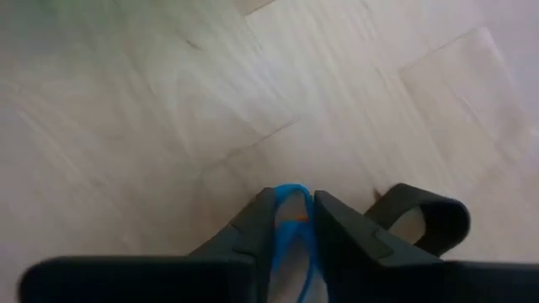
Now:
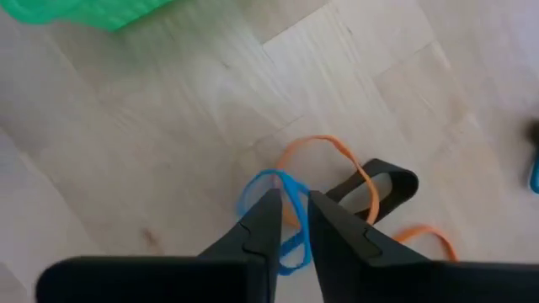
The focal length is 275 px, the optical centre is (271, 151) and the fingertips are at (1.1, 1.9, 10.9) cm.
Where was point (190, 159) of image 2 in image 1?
[131, 175]
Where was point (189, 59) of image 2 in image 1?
[141, 35]
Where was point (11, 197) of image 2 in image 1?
out of view
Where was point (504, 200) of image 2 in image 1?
out of view
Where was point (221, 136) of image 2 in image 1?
[179, 143]
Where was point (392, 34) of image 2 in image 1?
[423, 13]
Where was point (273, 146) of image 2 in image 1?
[254, 159]
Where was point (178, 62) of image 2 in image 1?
[125, 36]
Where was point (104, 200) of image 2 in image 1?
out of view
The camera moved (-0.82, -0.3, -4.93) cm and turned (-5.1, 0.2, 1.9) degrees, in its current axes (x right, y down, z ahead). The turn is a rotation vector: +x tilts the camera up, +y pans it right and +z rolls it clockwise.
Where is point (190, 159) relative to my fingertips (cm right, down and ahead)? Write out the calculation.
In image 1: (131, 175)
Lens distortion: small
Corrected for the turn = (131, 175) rotated by (5.1, -0.2, -1.9) degrees = (131, 155)
Shift in x = 131 − 190 = -59 px
Pixels from centre = 131 − 271 = -140 px
Depth = (focal length × move right − pixels from centre × move ahead) / shift = (275 × (-0.82) − (-140) × (-4.93)) / (-59) = (-225.5 − 690.2) / (-59) = -915.7 / (-59) = 15.5 cm
Right of the camera = (x − centre x) × depth / focal length = (190 − 271) × 15.5 / 275 = -4.6 cm
Down from the camera = (y − centre y) × depth / focal length = (159 − 151) × 15.5 / 275 = 0.5 cm
From the fingertips = (right, down, depth) − fingertips = (-4.6, 0.5, 15.5) − (1.1, 1.9, 10.9) = (-5.7, -1.4, 4.6) cm
Is that point where the fingertips would close? no
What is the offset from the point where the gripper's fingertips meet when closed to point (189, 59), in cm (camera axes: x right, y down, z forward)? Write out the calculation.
In image 1: (141, 35)
Lens distortion: small
Corrected for the turn = (141, 35) rotated by (5.1, -0.2, -1.9) degrees = (130, 9)
Shift in x = 130 − 189 = -59 px
Pixels from centre = 130 − 271 = -141 px
Depth = (focal length × move right − pixels from centre × move ahead) / shift = (275 × (-0.82) − (-141) × (-4.93)) / (-59) = (-225.5 − 695.13) / (-59) = -920.63 / (-59) = 15.6 cm
Right of the camera = (x − centre x) × depth / focal length = (189 − 271) × 15.6 / 275 = -4.7 cm
Down from the camera = (y − centre y) × depth / focal length = (59 − 151) × 15.6 / 275 = -5.2 cm
From the fingertips = (right, down, depth) − fingertips = (-4.7, -5.2, 15.6) − (1.1, 1.9, 10.9) = (-5.8, -7.1, 4.7) cm
Is that point where the fingertips would close? no
